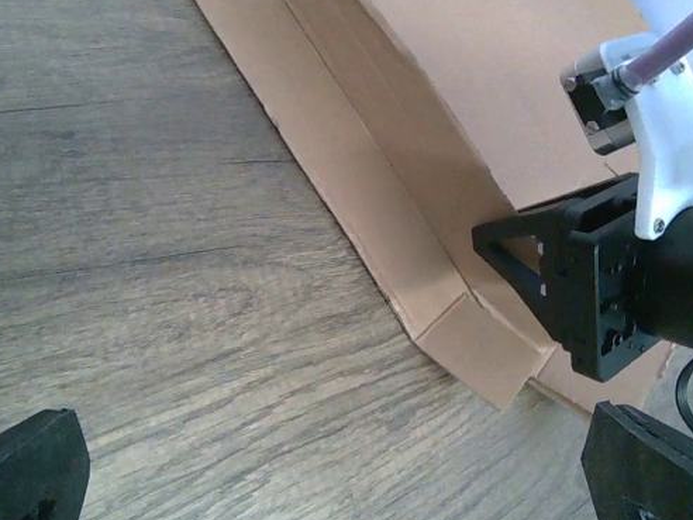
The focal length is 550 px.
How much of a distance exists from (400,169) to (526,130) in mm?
163

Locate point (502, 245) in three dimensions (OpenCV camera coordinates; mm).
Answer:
(83, -8, 296)

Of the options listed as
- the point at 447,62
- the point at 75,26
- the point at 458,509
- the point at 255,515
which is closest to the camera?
the point at 255,515

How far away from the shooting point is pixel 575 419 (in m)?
0.363

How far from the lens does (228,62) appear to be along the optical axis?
30.0 cm

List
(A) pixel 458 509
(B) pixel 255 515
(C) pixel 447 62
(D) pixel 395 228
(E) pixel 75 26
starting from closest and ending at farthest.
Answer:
1. (B) pixel 255 515
2. (E) pixel 75 26
3. (A) pixel 458 509
4. (D) pixel 395 228
5. (C) pixel 447 62

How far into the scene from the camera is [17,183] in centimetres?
21.8

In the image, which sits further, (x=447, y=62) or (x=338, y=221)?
(x=447, y=62)

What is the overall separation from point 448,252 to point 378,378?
0.319ft

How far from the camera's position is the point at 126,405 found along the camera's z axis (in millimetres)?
215

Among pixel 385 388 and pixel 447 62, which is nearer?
pixel 385 388

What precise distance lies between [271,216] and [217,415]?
10.2 cm

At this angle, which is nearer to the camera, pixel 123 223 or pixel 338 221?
pixel 123 223

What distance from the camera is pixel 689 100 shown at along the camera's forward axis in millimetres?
218

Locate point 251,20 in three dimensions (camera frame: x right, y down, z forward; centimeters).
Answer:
(-5.6, -14.0, 31.6)

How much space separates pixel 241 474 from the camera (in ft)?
0.758

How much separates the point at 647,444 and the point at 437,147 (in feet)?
0.774

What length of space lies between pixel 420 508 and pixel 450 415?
0.052m

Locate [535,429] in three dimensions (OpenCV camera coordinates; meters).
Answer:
(0.115, 0.102, 0.340)

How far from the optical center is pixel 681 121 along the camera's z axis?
214 millimetres

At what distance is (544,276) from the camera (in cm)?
24.2

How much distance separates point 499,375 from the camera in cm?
30.3

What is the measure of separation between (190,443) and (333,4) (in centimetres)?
23.8
